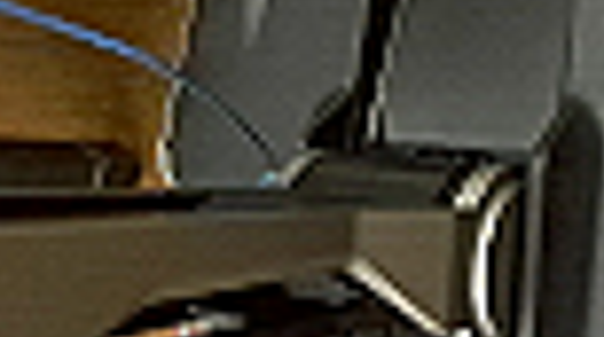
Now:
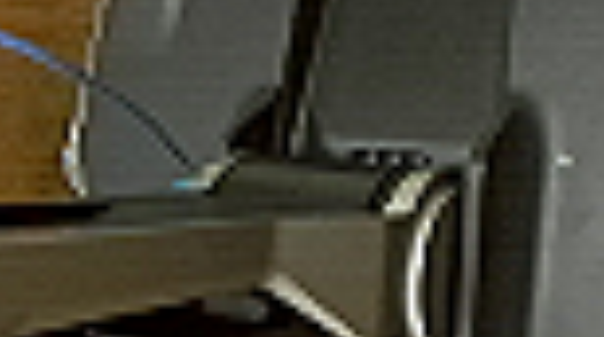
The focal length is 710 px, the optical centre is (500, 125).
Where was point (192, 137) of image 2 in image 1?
[276, 135]
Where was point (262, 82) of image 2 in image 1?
[337, 85]
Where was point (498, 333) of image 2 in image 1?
[559, 321]
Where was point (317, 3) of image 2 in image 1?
[388, 11]
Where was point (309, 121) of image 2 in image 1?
[380, 122]
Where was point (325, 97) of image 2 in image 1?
[396, 99]
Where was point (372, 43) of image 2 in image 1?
[439, 47]
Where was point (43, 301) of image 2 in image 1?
[170, 275]
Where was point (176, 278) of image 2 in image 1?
[275, 259]
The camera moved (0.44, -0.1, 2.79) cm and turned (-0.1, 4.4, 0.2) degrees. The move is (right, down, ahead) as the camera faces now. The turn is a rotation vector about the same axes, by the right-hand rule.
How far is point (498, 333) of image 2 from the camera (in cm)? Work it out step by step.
Match in image 1: (559, 321)
Lens distortion: small
With the camera's turn undone = (559, 321) rotated by (0.1, -4.4, -0.2) degrees = (505, 319)
Disparity in y = 319 - 333 = -14 px
Pixels from centre = 319 - 125 = 194 px
Depth = (focal length · move down - pixels from centre · move ahead) / disparity = (710 · (-0.1) - 194 · 2.79) / (-14) = (-71 - 541.26) / (-14) = -612.26 / (-14) = 43.7 cm
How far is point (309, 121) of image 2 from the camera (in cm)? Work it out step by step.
Match in image 1: (380, 122)
Lens distortion: small
With the camera's turn undone = (380, 122) rotated by (0.1, -4.4, -0.2) degrees = (323, 121)
Disparity in x = 323 - 309 = 14 px
Pixels from centre = 323 - 500 = -177 px
Depth = (focal length · move right - pixels from centre · move ahead) / disparity = (710 · 0.44 - (-177) · 2.79) / 14 = (312.4 - (-493.83)) / 14 = 806.23 / 14 = 57.6 cm
